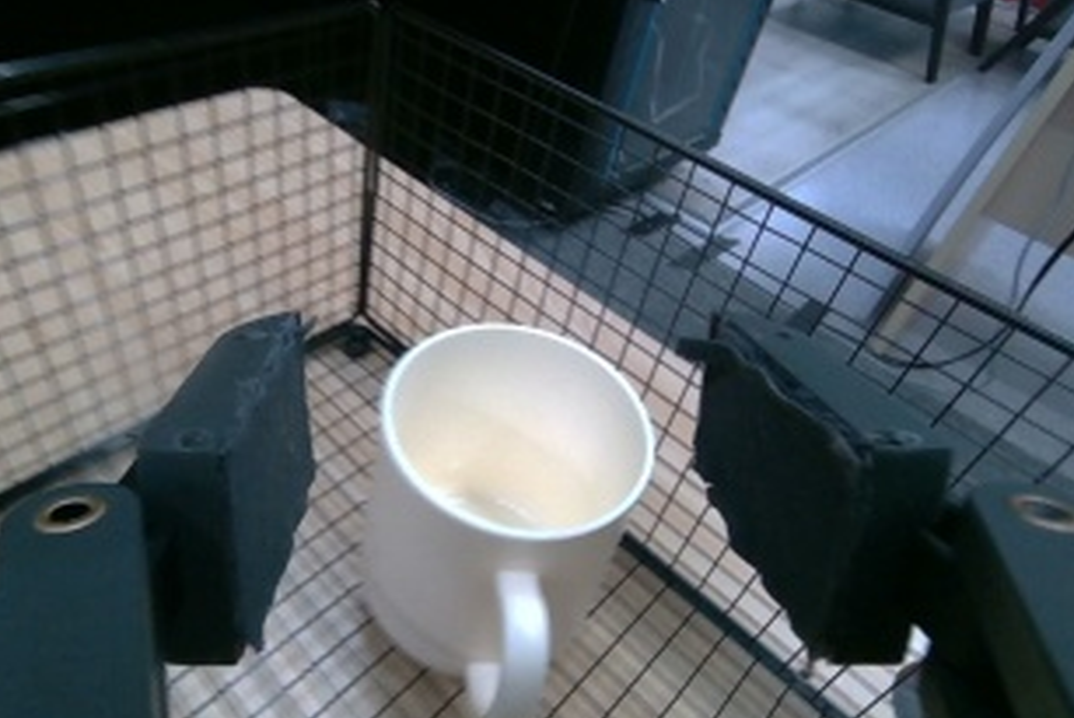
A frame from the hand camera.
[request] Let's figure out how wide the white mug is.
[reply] 6.7cm
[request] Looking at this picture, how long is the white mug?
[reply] 11.1cm
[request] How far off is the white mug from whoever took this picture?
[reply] 27.1cm
